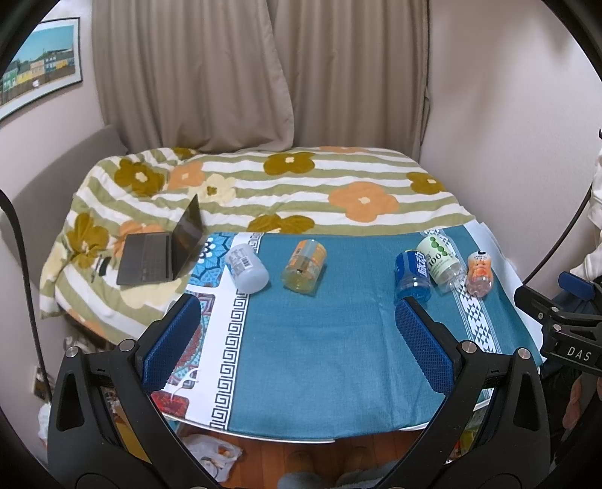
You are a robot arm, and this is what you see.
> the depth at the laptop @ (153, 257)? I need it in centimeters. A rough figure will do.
72 cm.
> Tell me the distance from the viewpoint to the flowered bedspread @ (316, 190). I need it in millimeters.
990 mm.
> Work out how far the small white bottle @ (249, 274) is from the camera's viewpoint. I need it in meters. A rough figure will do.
0.38 m.
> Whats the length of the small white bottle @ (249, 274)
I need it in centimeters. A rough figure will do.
9 cm.
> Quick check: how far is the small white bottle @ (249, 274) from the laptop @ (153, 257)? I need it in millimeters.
561 mm.
